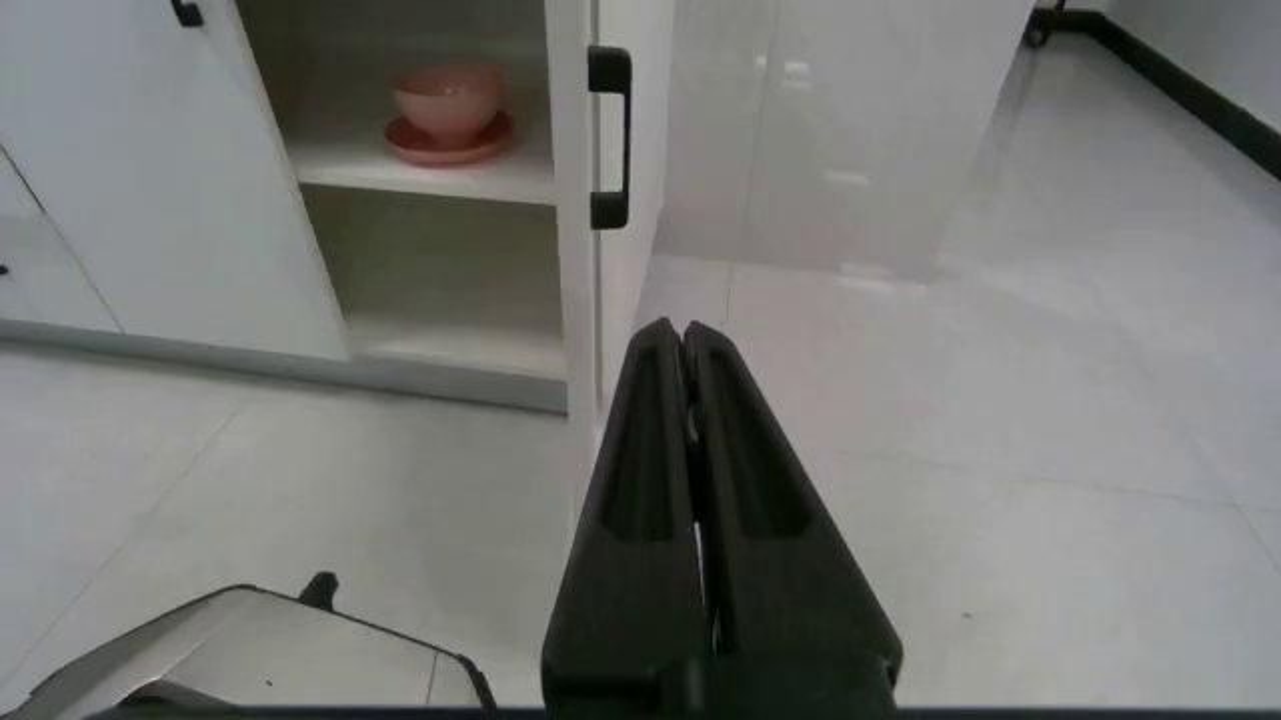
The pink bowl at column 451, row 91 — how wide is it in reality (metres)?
0.123 metres
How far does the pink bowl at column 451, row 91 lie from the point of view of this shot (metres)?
0.832 metres
